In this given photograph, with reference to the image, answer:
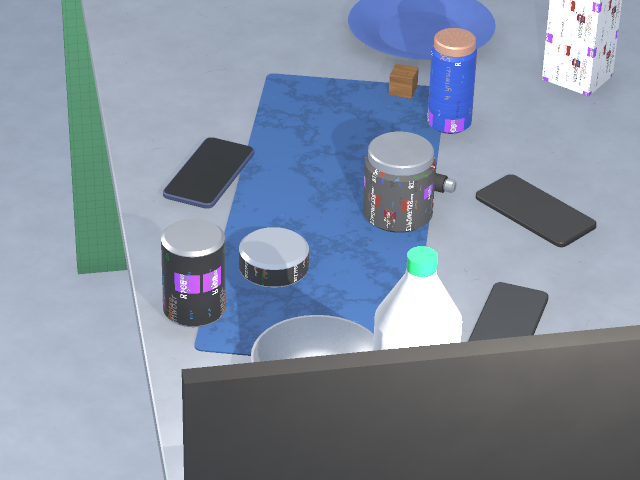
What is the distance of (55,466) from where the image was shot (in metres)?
3.41

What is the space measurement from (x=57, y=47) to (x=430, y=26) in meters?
1.70

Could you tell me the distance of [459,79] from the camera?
8.874 feet

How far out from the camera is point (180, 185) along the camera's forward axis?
2633mm

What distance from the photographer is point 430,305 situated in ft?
6.62

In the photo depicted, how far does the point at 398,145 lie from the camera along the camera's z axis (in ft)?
8.37

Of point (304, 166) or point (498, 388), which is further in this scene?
point (304, 166)

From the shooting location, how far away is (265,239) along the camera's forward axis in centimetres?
249.5

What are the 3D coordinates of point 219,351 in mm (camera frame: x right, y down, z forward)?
(-116, 129, 2374)

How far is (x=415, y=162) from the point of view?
252.1 cm

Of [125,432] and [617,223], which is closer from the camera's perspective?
[617,223]

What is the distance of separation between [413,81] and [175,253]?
60.3cm

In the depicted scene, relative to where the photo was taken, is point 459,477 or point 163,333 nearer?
point 459,477

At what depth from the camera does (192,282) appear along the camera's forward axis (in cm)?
236.6

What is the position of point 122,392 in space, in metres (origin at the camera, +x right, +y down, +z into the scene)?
(-0.343, 0.265, 3.569)

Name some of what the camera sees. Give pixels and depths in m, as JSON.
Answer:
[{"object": "jar", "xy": [399, 182], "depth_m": 2.522}, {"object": "block", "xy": [403, 81], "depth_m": 2.818}]

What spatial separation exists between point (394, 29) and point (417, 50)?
66mm

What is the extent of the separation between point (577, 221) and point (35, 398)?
1295mm
